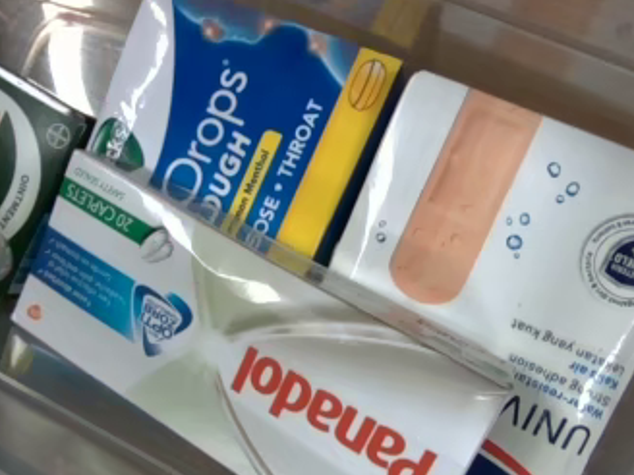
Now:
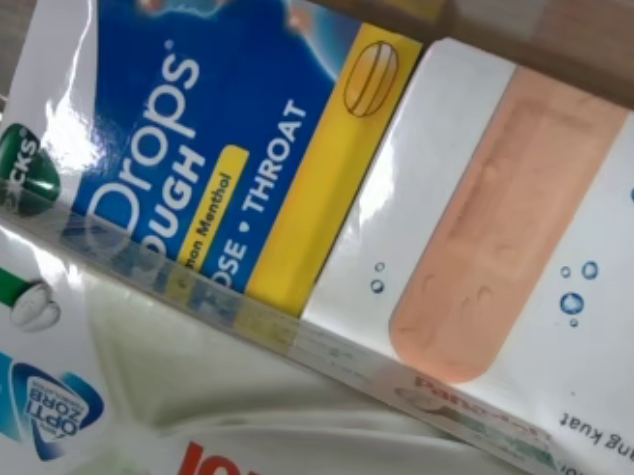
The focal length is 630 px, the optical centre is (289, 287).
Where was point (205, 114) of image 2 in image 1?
[251, 109]
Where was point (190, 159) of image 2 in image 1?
[240, 140]
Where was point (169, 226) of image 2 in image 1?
[223, 188]
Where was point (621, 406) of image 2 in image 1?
[551, 310]
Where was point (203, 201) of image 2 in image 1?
[249, 170]
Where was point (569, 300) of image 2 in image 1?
[512, 240]
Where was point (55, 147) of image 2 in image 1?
[140, 134]
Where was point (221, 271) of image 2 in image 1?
[261, 218]
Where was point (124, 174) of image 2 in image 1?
[191, 152]
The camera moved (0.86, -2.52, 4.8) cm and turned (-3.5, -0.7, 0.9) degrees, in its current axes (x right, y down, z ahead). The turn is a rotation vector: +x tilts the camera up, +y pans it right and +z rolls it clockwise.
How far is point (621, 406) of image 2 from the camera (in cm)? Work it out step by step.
Same point in image 1: (551, 310)
Lens distortion: small
Corrected for the turn = (551, 310) rotated by (3.5, 0.7, -0.9) degrees = (560, 267)
Disparity in y = 267 - 406 = -139 px
Pixels from centre = 267 - 287 = -20 px
Depth = (focal length * move down - pixels from centre * move ahead) / disparity = (630 * (-2.52) - (-20) * 4.8) / (-139) = (-1587.6 - (-96)) / (-139) = -1491.6 / (-139) = 10.7 cm
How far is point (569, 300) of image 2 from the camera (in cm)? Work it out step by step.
Same point in image 1: (512, 240)
Lens distortion: small
Corrected for the turn = (512, 240) rotated by (3.5, 0.7, -0.9) degrees = (521, 197)
Disparity in y = 197 - 300 = -103 px
Pixels from centre = 197 - 287 = -90 px
Depth = (focal length * move down - pixels from centre * move ahead) / disparity = (630 * (-2.52) - (-90) * 4.8) / (-103) = (-1587.6 - (-432)) / (-103) = -1155.6 / (-103) = 11.2 cm
